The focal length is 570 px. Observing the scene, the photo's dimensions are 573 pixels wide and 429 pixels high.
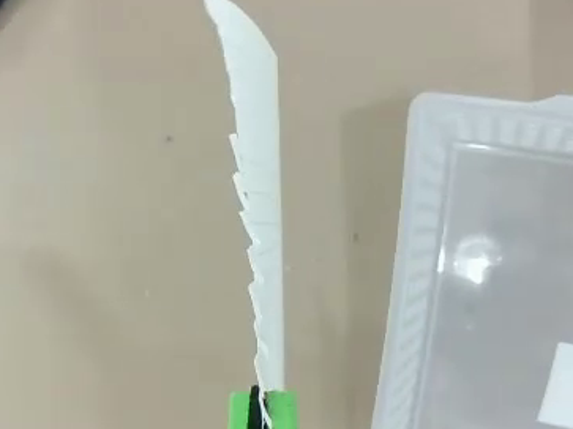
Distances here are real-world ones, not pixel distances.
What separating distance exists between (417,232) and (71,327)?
0.30 meters

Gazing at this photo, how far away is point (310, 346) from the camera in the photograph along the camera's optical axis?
365 mm

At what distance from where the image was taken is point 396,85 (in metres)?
0.35

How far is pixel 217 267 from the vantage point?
0.39 metres

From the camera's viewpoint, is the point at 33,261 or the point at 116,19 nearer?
the point at 116,19

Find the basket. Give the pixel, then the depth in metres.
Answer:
[400,355], 0.276 metres

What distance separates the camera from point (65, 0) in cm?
44.7

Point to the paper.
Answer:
(256, 182)

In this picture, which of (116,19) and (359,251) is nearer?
(359,251)

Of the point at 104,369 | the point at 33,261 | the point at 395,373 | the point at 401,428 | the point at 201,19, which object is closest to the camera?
the point at 395,373

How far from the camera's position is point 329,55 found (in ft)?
1.19

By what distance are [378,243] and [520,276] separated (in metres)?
0.09

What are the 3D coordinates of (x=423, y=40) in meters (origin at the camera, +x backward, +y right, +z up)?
(-0.340, 0.085, 0.109)

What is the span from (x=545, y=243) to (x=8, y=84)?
17.70 inches

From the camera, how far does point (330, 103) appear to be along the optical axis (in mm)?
362

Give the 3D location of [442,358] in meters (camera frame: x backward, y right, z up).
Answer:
(-0.330, 0.095, -0.086)

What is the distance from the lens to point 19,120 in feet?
1.52

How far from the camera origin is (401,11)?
1.132ft

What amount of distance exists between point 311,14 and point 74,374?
332mm
